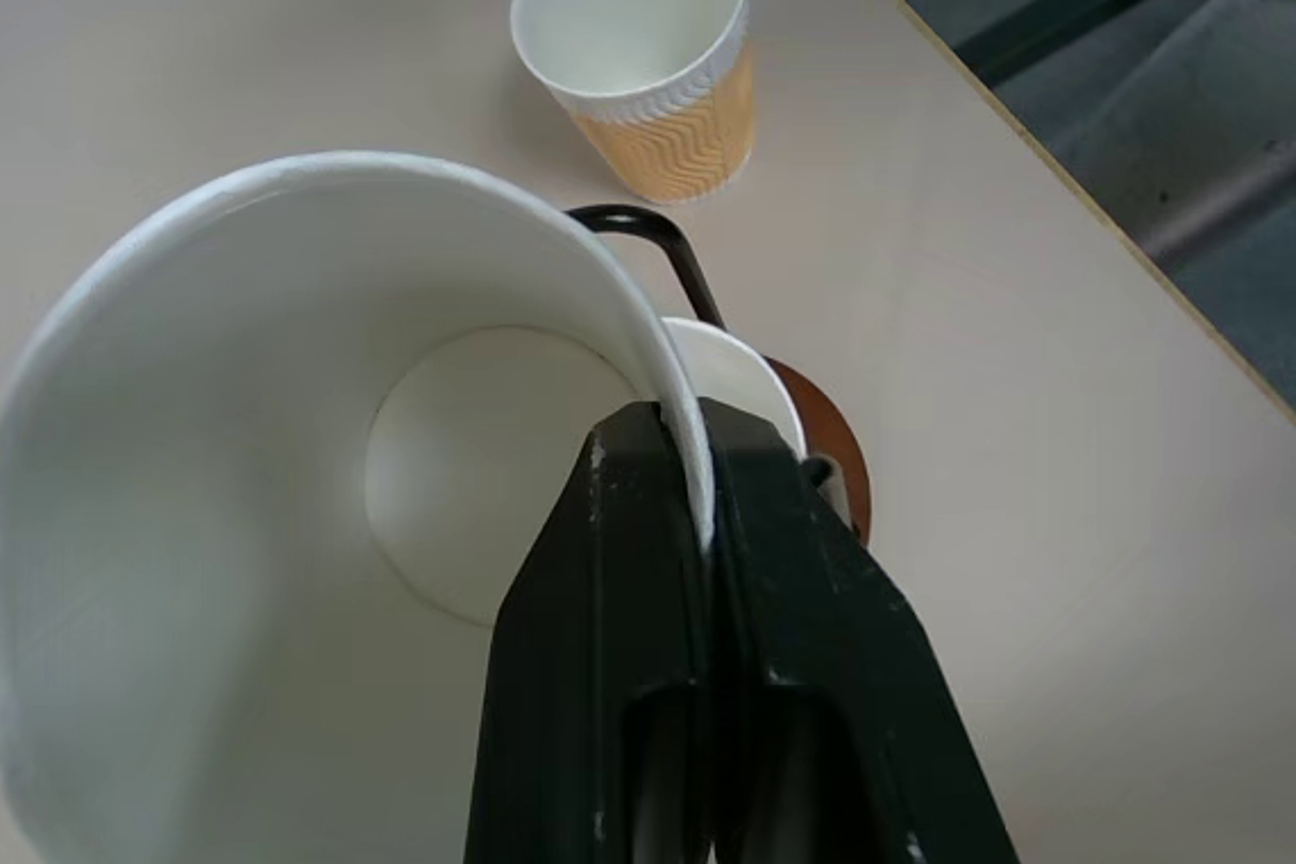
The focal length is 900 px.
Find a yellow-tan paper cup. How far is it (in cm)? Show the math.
Pixel: (627, 17)
Opposite edges: (519, 56), (748, 45)
Span in pixels = sqrt((748 - 519)**2 + (56 - 45)**2) = 229 px
Physical span ~ 7.0 cm
Depth = focal length * physical span / span in pixels = 900 * 7.0 / 229 = 27.5 cm
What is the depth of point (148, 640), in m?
0.092
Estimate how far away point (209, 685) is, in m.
0.098
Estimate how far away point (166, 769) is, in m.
0.085
